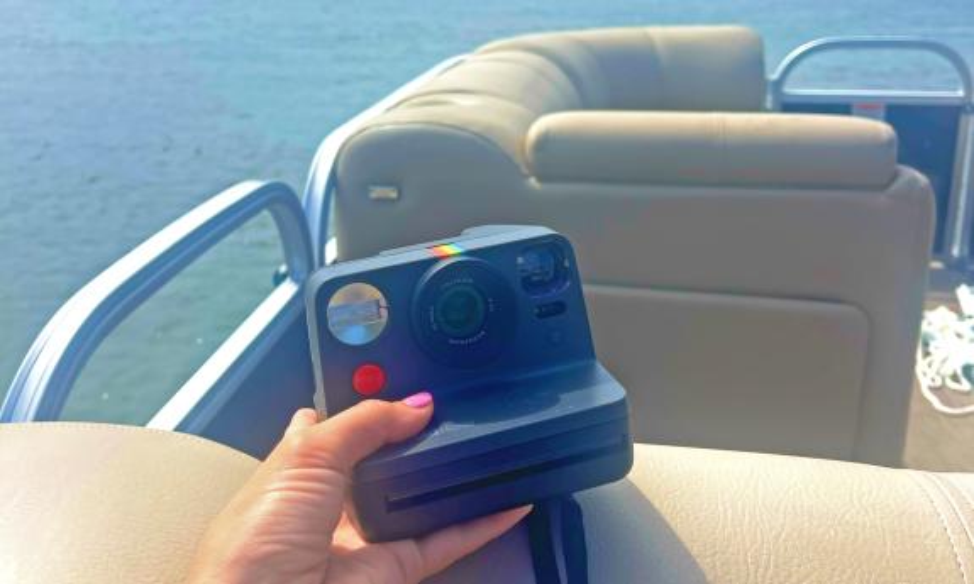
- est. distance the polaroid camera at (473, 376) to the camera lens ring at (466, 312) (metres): 0.024
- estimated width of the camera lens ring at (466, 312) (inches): 1.6
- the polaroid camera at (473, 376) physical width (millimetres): 113
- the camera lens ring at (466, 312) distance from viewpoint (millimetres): 556
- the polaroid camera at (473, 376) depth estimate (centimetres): 55.7
